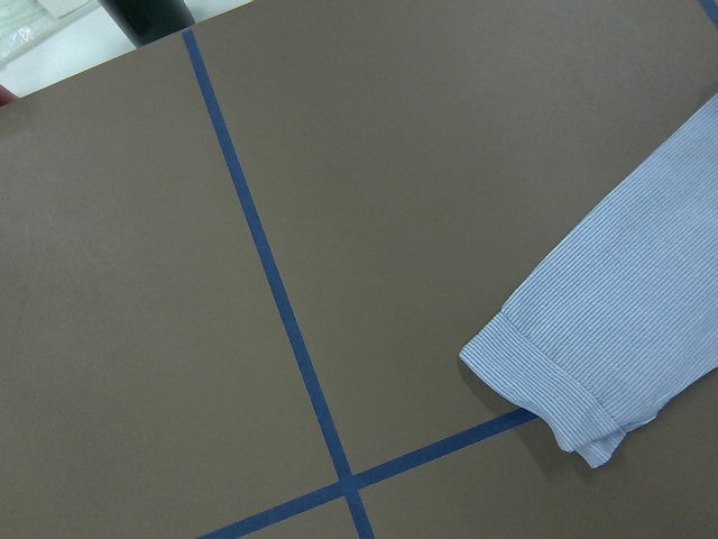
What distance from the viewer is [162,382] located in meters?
0.39

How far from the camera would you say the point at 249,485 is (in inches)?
14.55

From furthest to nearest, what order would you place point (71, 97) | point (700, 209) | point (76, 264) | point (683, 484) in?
1. point (71, 97)
2. point (76, 264)
3. point (700, 209)
4. point (683, 484)

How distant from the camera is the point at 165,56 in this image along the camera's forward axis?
455mm

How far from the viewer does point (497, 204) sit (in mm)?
396

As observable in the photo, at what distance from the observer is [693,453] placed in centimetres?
34.4

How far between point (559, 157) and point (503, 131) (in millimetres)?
47

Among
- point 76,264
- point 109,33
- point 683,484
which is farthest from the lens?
point 109,33

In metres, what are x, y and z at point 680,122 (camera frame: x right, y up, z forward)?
(0.244, 0.114, 0.396)

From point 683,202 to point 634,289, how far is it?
77 millimetres

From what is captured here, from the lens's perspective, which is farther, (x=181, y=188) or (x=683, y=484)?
(x=181, y=188)

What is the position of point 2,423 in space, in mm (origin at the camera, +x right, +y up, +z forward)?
(-273, -116, 397)

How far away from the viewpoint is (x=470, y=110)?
415 mm

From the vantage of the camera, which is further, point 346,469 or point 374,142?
point 374,142

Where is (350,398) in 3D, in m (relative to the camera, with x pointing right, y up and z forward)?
(-0.006, -0.090, 0.376)

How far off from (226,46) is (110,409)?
31.2 centimetres

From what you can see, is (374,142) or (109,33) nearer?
(374,142)

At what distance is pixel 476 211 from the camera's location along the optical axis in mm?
397

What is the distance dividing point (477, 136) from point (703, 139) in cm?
16.7

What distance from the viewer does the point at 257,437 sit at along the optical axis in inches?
14.81

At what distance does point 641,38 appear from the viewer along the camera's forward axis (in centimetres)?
41.4

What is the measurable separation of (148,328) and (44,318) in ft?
0.29

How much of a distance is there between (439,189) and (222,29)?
239mm
